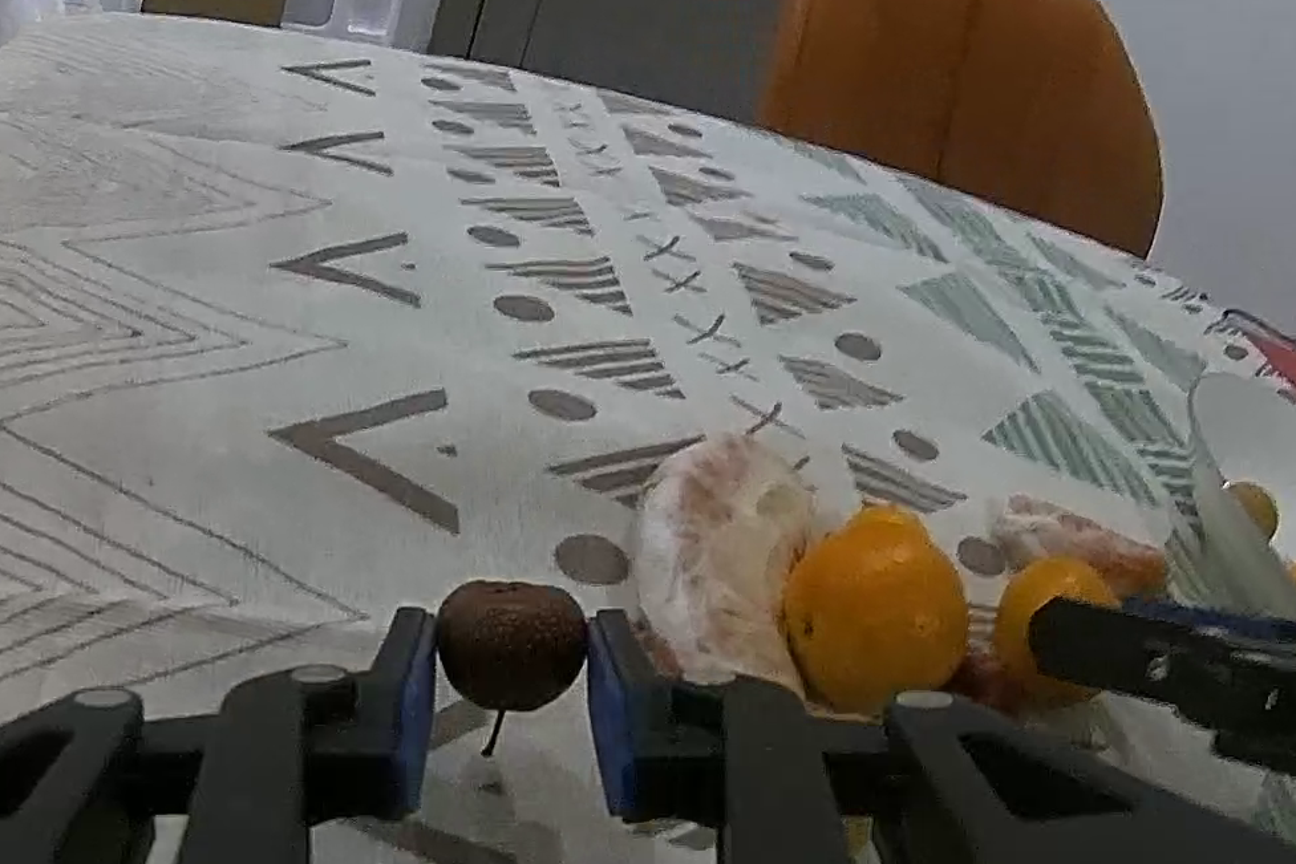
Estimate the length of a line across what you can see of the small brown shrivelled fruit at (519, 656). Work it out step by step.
True size: about 2.1 cm
Edge pixels: (484, 580), (543, 706)
Size in the image = sqrt((543 - 484)^2 + (706 - 580)^2) = 139 px
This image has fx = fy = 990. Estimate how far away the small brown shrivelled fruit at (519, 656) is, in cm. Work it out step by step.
Depth = focal length * true size / size in the image = 990 * 2.1 / 139 = 15.0 cm
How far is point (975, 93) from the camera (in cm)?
79.2
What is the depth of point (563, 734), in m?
0.183
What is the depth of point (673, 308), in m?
0.320
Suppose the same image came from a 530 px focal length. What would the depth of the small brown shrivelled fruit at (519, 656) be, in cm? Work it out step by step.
Depth = focal length * true size / size in the image = 530 * 2.1 / 139 = 8.0 cm
